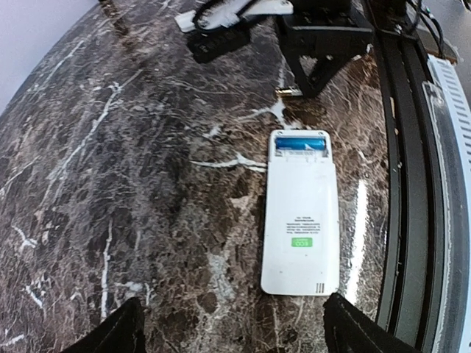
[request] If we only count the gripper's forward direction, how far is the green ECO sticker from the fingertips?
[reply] Approximately 73 millimetres
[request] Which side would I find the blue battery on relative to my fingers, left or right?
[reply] Right
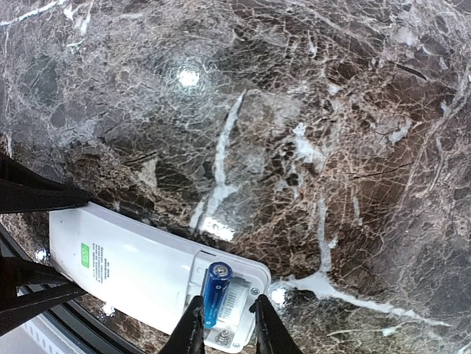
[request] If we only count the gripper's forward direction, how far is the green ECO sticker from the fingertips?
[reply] Approximately 31 millimetres
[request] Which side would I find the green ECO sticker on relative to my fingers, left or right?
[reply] Left
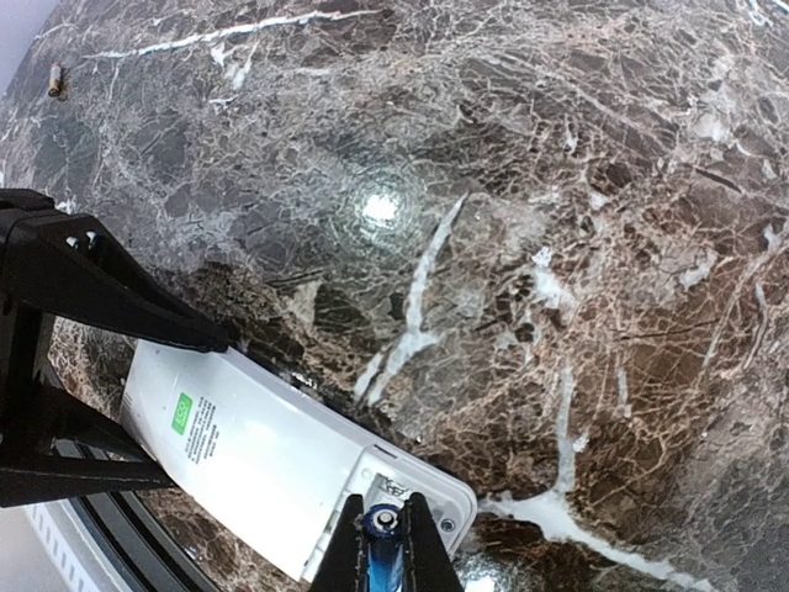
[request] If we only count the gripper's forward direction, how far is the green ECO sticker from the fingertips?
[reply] Approximately 42 millimetres
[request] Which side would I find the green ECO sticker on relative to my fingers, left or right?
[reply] Left
